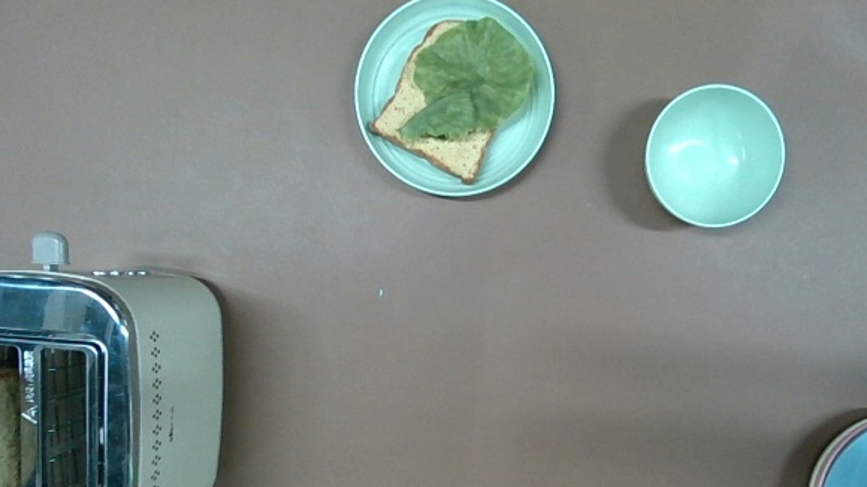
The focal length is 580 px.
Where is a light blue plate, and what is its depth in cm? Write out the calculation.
Location: (519, 139)
Edge pixels: (409, 184), (500, 3)
Span in the image = sqrt((500 - 409)^2 + (184 - 3)^2) = 203 px
Real span ≈ 20.1 cm
Distance from the camera = focal length * real span / span in the image = 580 * 20.1 / 203 = 57.4 cm
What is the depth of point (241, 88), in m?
0.591
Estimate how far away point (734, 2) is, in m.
0.587
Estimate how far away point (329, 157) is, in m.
0.599
